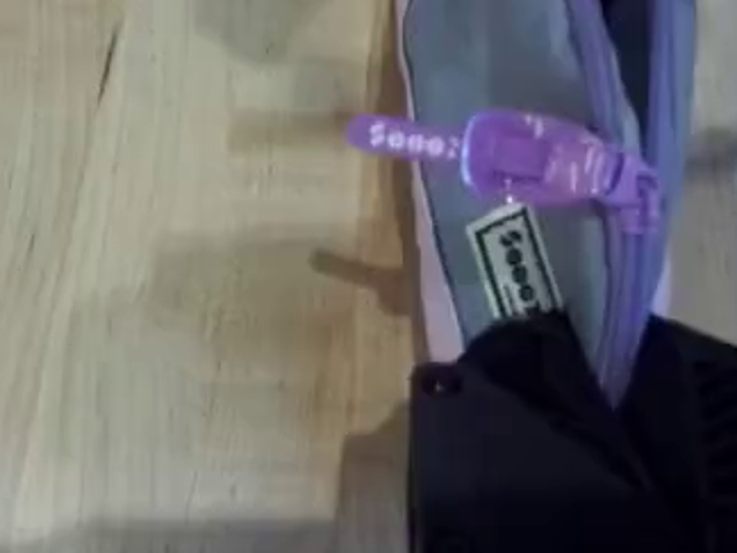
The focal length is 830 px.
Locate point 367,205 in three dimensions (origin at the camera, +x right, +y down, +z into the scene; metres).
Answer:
(0.000, -0.024, 0.281)

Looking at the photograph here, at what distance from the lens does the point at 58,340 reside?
0.26m

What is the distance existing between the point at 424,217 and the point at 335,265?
0.04 meters

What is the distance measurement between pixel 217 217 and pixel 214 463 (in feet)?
0.26

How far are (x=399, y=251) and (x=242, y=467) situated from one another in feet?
0.28

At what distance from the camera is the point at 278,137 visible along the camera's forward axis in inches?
11.30

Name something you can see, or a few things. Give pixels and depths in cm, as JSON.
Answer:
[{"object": "bag", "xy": [551, 58], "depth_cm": 18.7}]

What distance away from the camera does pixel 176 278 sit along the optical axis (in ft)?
0.87

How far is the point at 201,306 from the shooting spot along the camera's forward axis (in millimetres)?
263

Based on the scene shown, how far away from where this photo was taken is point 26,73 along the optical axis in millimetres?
287

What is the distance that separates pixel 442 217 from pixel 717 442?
10.8 cm

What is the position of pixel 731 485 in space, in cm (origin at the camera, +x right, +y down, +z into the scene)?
(6.0, 3.4, 13.5)

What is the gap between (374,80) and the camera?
0.982 feet

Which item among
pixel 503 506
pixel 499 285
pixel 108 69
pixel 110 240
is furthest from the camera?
pixel 108 69

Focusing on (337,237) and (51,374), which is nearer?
(51,374)

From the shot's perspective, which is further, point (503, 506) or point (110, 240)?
point (110, 240)

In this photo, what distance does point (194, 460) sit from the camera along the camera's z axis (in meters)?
0.24

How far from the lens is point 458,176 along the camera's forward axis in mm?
230
